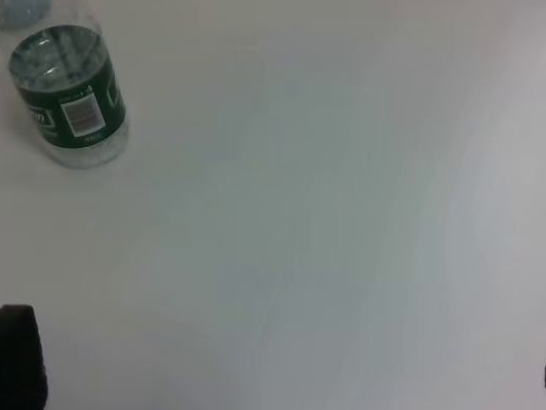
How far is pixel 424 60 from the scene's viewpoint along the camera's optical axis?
0.47 m

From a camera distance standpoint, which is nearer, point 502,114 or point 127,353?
point 127,353

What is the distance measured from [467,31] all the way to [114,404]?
372 millimetres

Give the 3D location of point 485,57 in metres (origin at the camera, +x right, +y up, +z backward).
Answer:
(0.161, 0.112, -0.469)

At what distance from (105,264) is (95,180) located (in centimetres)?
6.4

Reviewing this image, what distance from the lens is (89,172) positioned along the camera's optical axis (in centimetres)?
40.6

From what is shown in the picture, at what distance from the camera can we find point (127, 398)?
31.9cm

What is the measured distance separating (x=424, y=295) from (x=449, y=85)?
6.89 inches

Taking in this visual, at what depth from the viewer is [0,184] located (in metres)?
0.40

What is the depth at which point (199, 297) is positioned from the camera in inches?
13.89

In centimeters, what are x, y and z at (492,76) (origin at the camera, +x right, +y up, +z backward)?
(16.1, 9.4, -45.7)

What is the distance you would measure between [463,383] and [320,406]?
7.6 centimetres

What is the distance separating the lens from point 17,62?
13.12 inches

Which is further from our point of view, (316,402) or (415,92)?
(415,92)

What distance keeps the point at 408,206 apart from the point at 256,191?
97mm

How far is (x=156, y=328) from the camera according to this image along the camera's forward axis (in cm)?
34.2

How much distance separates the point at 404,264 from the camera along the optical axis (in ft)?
1.20

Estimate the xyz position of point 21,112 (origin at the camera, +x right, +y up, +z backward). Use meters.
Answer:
(-0.175, 0.064, -0.436)

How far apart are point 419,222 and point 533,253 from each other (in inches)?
2.67

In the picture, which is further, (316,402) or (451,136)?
(451,136)

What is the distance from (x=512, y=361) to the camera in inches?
13.00
